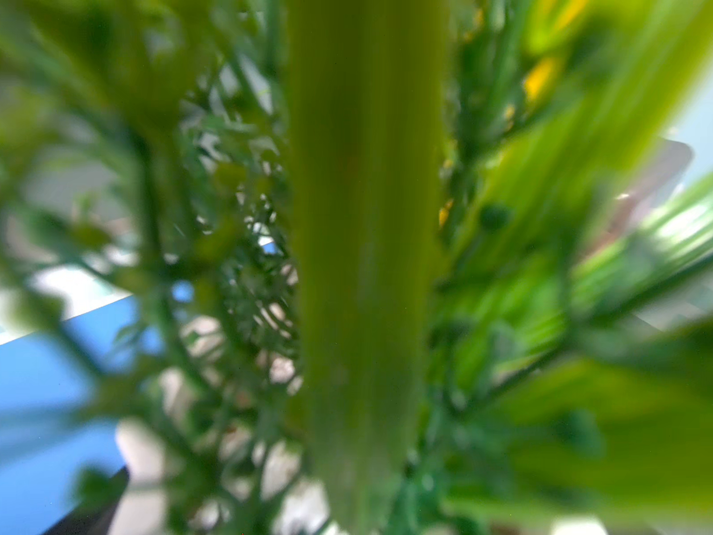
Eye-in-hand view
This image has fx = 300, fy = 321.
Is the spot at (399, 218) more distant from the camera than 4 inches?
(a) Yes
(b) No
b
Compute the depth of the spot at (260, 470) in camera coordinates. (Unit: inches) No need to be exact.
3 inches.
If I drew a straight line from the spot at (18, 286) to the spot at (525, 500), how long would it be?
(a) 1 inch
(b) 5 inches
(c) 2 inches
b
Estimate depth: the spot at (242, 429).
(a) 3 inches
(b) 2 inches
(c) 5 inches
a
does the camera sit more than 0.99 inches from the spot at (18, 286)
(a) Yes
(b) No
a
